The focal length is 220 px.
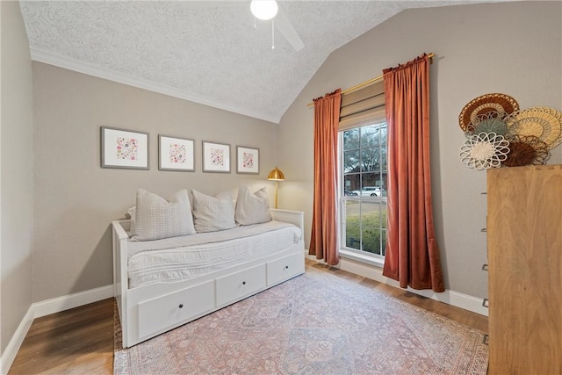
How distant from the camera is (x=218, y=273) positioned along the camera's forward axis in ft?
6.35

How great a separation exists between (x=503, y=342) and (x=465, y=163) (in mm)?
1251

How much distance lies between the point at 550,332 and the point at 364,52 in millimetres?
2810

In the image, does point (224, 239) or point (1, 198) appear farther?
point (224, 239)

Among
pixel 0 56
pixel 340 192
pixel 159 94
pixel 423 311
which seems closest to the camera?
pixel 0 56

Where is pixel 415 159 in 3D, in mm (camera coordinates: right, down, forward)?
(1317, -274, 2121)

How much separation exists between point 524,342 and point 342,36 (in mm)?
3120

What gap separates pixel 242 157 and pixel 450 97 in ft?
8.33

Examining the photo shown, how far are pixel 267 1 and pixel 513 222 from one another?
1.78 meters

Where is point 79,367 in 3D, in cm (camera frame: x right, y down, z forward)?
(-123, 110, 133)

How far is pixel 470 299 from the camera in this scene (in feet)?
6.22

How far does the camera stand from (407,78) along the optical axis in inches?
85.9

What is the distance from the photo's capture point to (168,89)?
2576 mm

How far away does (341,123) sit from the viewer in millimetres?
2836

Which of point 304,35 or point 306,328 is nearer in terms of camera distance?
point 306,328

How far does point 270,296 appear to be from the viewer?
7.14 feet

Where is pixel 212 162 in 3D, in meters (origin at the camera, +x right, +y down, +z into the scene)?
(-0.95, -0.35, 2.98)

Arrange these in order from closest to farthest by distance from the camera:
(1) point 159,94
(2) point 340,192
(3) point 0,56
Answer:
(3) point 0,56, (1) point 159,94, (2) point 340,192

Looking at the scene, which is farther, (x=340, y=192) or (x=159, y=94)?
(x=340, y=192)

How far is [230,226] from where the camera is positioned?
2553 mm

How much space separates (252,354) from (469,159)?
209 cm

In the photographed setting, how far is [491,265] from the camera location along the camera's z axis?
1.19 m

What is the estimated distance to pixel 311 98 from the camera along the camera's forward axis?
324 centimetres
